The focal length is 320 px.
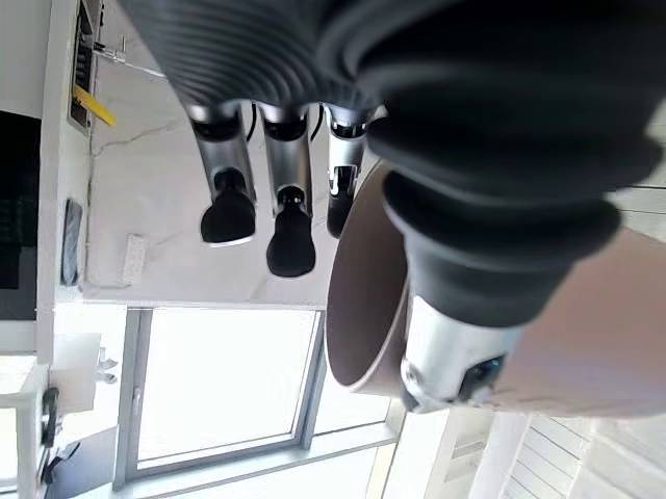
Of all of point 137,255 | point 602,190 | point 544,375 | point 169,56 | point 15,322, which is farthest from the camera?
point 137,255

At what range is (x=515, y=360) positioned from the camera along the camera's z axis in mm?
103

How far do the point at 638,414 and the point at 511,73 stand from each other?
15.4cm

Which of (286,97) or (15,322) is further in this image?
(15,322)

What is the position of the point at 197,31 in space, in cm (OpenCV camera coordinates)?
(-2.7, -4.6, 6.4)

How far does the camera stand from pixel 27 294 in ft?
2.866

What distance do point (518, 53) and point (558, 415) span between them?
0.138 meters

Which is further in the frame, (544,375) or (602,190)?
(544,375)

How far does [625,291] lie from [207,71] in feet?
0.472

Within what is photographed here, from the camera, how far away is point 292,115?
0.108 metres

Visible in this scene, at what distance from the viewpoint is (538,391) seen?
110mm

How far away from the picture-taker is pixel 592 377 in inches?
4.37

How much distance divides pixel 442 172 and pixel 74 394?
5.021ft

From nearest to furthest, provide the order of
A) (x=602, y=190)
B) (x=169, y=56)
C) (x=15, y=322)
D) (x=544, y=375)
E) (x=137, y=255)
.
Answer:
(x=602, y=190) → (x=169, y=56) → (x=544, y=375) → (x=15, y=322) → (x=137, y=255)

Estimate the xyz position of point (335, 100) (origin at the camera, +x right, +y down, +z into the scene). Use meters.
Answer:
(0.000, -0.043, 0.084)

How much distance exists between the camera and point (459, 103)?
48 millimetres

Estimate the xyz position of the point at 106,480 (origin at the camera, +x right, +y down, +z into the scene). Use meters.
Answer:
(-0.804, 0.758, 1.132)

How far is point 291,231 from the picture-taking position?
0.419 ft

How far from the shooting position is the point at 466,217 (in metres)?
0.055

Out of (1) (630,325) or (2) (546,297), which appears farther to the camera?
(1) (630,325)

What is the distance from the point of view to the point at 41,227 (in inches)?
32.74

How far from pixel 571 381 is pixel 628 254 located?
0.162ft

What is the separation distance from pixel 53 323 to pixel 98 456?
2.240 feet
